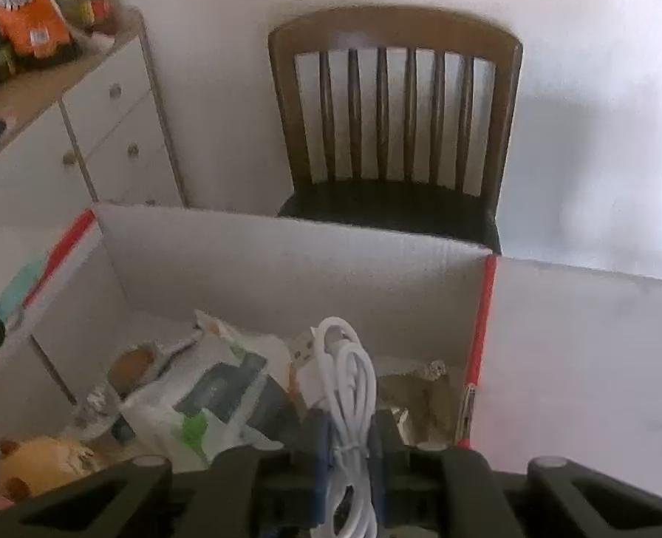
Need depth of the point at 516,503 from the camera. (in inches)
It's about 3.1 inches away.
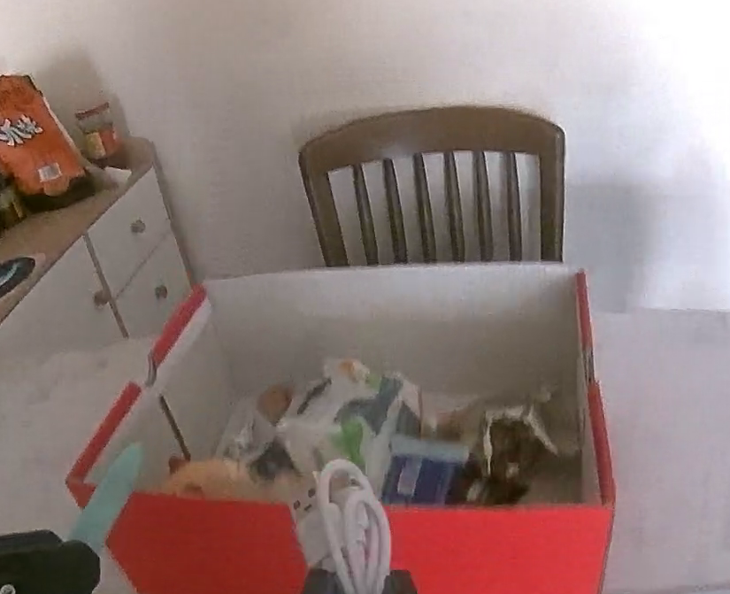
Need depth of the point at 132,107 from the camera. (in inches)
It's about 45.9 inches away.
